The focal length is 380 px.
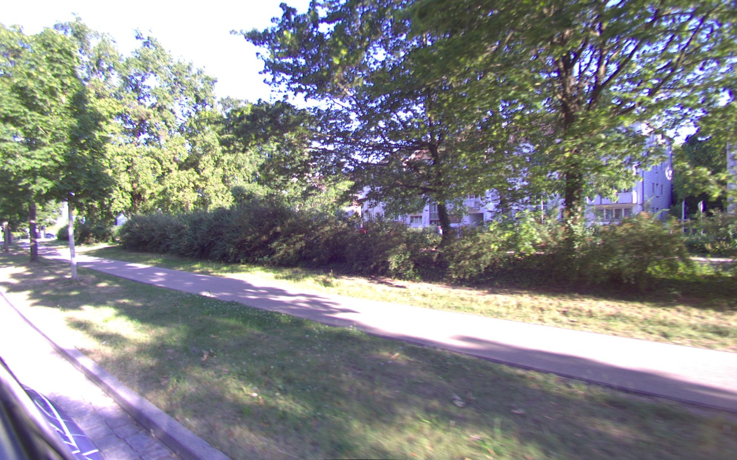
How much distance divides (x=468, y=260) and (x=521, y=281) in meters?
1.28

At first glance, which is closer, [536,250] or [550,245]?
[550,245]

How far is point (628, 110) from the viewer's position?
5.88 m

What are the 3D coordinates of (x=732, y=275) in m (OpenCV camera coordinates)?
(6.26, 0.77, 6.47)

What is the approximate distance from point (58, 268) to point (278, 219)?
7878 millimetres

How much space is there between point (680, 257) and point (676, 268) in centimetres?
73

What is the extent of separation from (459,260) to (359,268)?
2.91 m

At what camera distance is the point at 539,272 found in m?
7.94

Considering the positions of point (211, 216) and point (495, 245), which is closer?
point (495, 245)

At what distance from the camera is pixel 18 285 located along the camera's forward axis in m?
9.68

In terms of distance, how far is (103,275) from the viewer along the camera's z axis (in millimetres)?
11089

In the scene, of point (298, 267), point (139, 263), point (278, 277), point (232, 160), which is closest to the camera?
point (278, 277)

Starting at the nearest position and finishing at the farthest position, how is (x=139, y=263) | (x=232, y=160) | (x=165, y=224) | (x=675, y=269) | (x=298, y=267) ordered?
1. (x=675, y=269)
2. (x=298, y=267)
3. (x=139, y=263)
4. (x=165, y=224)
5. (x=232, y=160)

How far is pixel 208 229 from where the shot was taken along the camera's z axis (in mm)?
15656

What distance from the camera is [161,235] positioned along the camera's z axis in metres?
20.5

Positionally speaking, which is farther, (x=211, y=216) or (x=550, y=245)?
(x=211, y=216)

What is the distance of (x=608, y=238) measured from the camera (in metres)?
6.78

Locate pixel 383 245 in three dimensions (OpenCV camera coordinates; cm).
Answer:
(52, 44, 986)

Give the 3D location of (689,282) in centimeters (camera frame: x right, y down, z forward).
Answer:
(546, 87, 640)

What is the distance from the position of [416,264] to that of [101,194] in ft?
31.8

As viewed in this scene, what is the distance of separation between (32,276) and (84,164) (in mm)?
3853

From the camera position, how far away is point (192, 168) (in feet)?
100.0

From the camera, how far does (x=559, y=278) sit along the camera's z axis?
7617mm
